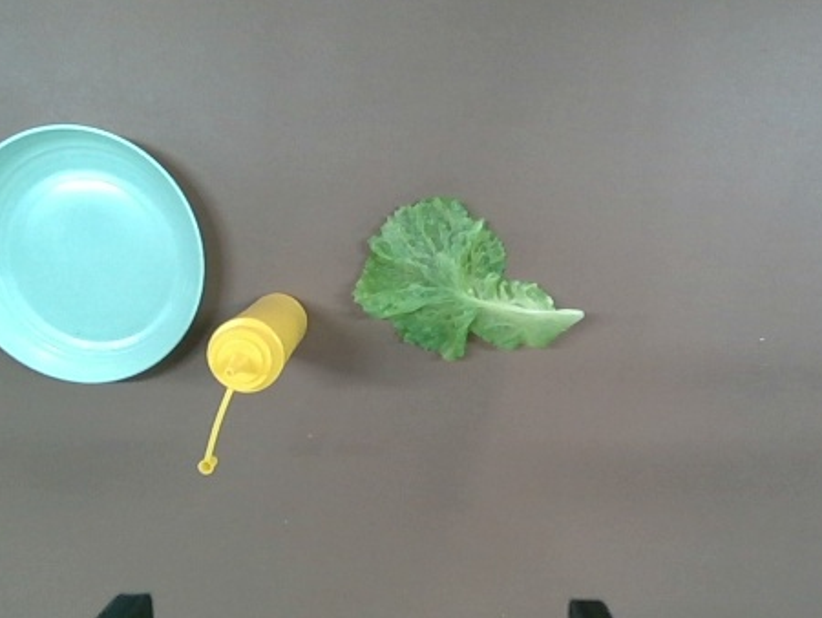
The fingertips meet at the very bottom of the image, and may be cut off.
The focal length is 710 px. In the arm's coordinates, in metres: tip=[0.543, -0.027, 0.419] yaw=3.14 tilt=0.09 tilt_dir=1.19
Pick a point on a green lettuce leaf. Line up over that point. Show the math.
Green lettuce leaf: at (432, 277)
Spot straight below the gripper: (411, 331)
Offset right in the image ≈ 0.017 m
Offset up in the image ≈ 0.044 m
Image right, in the arm's axes = (cos(yaw), sin(yaw)) = (cos(3.14), sin(3.14)) = (-1.000, 0.002)
Image up, in the arm's axes = (-sin(yaw), cos(yaw)) = (-0.002, -1.000)
Move = offset right * image right + offset up * image up = 0.017 * (-1.000, 0.002) + 0.044 * (-0.002, -1.000) = (-0.017, -0.044) m
Target = tip + move = (0.543, -0.027) + (-0.017, -0.044) = (0.526, -0.071) m
Distance to move = sqrt((-0.017)^2 + (-0.044)^2) = 0.047 m
Lined up before the move (within 0.02 m)? 0.047 >= 0.02, so no
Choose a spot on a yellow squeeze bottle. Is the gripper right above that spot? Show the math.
Yellow squeeze bottle: at (249, 350)
Spot straight below the gripper: (411, 331)
Offset right in the image ≈ -0.094 m
Offset up in the image ≈ 0.013 m (measured in the arm's xy plane; from this camera angle, the point appears below the landing spot)
Image right, in the arm's axes = (cos(yaw), sin(yaw)) = (cos(3.14), sin(3.14)) = (-1.000, 0.002)
Image up, in the arm's axes = (-sin(yaw), cos(yaw)) = (-0.002, -1.000)
Move = offset right * image right + offset up * image up = -0.094 * (-1.000, 0.002) + 0.013 * (-0.002, -1.000) = (0.094, -0.013) m
Target = tip + move = (0.543, -0.027) + (0.094, -0.013) = (0.637, -0.040) m
Distance to move = sqrt(0.094^2 + (-0.013)^2) = 0.095 m
Lined up (within 0.02 m)? 0.095 >= 0.02, so no
